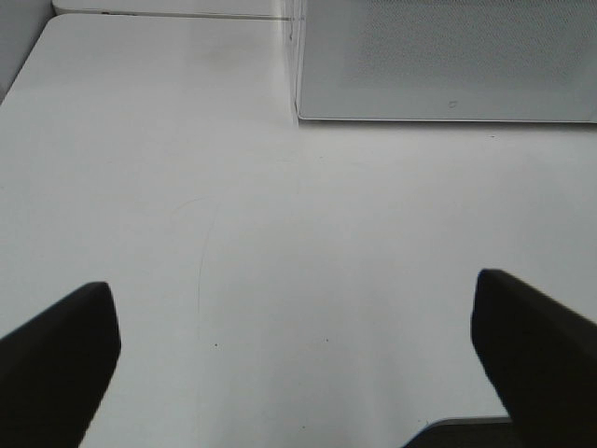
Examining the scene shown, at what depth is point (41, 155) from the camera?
0.51 metres

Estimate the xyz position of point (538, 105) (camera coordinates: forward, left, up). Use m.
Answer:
(0.539, -0.281, 0.114)

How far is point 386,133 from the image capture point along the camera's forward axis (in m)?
0.54

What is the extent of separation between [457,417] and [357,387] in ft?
0.24

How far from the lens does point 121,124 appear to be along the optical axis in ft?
1.78

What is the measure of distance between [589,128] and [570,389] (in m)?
0.57

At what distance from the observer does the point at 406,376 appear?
0.35 m

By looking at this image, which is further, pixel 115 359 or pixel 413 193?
pixel 413 193

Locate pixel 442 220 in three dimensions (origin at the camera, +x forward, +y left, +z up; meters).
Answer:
(0.454, -0.143, -0.017)

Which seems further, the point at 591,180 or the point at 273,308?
the point at 591,180

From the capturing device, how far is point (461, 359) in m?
0.36

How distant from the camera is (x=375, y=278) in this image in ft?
1.34

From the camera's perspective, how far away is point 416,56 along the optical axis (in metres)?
0.48

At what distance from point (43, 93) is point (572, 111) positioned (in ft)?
2.11

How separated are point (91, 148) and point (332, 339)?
1.112ft

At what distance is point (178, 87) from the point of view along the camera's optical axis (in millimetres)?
594

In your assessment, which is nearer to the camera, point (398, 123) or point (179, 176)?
point (179, 176)

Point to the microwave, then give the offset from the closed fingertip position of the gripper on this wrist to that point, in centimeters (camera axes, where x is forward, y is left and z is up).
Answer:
(448, 66), offset (37.3, -16.1, 17.7)
